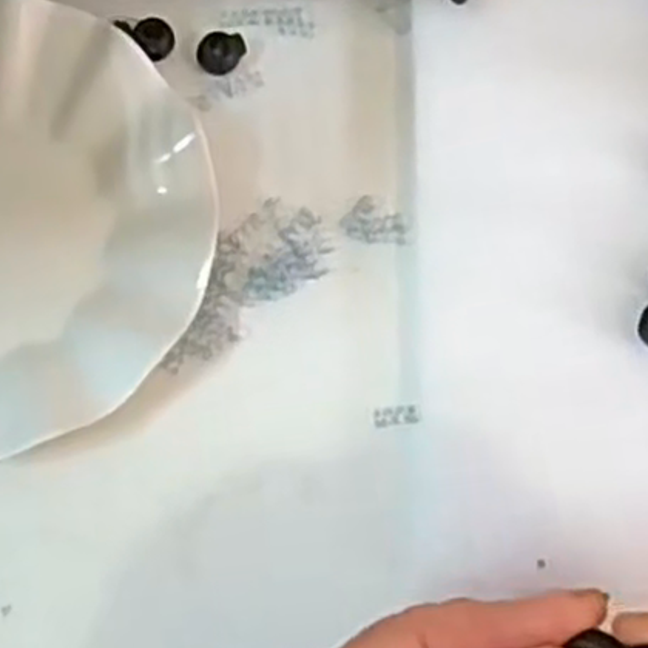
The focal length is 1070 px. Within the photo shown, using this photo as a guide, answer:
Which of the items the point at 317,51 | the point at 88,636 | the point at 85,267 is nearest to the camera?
the point at 88,636

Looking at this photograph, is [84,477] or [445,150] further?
[445,150]

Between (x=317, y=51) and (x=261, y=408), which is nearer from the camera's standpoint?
(x=261, y=408)

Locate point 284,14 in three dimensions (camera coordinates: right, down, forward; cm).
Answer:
(-1.7, -13.3, 45.8)

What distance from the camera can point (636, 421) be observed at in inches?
15.88

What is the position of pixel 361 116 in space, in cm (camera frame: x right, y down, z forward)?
(1.5, -8.6, 44.3)

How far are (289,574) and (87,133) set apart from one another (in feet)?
0.621

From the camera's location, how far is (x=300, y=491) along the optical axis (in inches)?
15.47

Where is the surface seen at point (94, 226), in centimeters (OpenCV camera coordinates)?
(-9.0, -3.9, 41.6)

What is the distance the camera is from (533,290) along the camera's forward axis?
41.5cm

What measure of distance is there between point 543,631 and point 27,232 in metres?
0.248

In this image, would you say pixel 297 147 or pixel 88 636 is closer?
pixel 88 636

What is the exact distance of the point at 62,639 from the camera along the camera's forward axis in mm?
370

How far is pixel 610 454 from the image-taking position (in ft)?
1.317

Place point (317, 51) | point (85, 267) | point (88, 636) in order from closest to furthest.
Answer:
point (88, 636) → point (85, 267) → point (317, 51)

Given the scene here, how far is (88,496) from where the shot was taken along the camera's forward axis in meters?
0.382

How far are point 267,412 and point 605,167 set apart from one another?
0.166 meters

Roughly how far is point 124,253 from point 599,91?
0.670 ft

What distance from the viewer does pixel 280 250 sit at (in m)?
0.419

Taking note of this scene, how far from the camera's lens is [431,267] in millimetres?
420

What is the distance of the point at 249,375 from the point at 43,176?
117mm

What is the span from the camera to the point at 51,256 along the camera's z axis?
0.413m

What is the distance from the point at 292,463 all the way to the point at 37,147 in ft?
0.537
